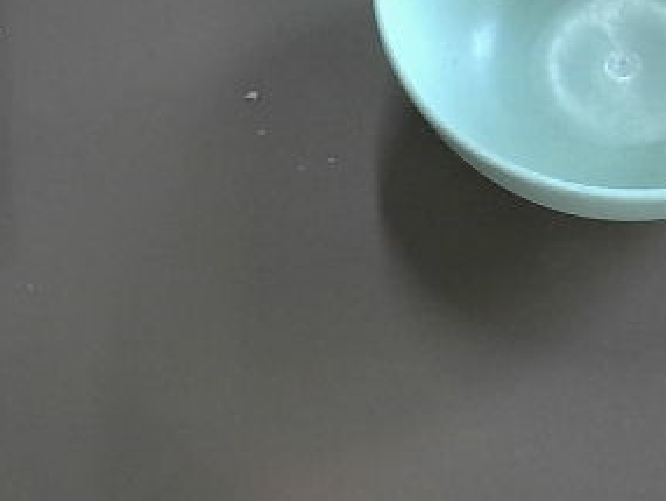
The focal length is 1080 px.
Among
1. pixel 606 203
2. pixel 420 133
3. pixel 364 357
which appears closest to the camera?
pixel 606 203

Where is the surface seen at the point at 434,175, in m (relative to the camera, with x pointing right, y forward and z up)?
(0.031, 0.327, 0.022)

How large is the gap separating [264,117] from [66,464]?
0.123 meters

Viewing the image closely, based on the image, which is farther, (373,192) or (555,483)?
(373,192)

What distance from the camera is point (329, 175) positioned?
334mm

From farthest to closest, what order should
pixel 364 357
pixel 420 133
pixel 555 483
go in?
pixel 420 133, pixel 364 357, pixel 555 483

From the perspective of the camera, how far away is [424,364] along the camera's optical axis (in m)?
0.307

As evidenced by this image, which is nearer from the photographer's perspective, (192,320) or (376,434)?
(376,434)

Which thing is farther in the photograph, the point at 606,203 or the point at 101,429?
the point at 101,429

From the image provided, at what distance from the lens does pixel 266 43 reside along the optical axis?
0.354 metres

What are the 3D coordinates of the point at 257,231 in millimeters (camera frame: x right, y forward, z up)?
(-23, 332, 6)

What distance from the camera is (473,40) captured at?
319mm

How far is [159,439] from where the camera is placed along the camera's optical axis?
314 mm

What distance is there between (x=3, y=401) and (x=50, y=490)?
0.032 metres

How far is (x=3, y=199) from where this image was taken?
13.87 inches

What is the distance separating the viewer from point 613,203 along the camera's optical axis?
0.258 meters

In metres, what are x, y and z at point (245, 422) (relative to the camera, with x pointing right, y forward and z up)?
(-0.025, 0.311, -0.050)

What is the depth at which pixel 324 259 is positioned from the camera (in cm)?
32.4

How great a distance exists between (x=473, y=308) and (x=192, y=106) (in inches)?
4.51

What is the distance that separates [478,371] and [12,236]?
15.5 cm

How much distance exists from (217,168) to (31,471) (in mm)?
109

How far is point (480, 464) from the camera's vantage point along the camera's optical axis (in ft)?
0.965

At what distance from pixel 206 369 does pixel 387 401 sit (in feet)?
0.183
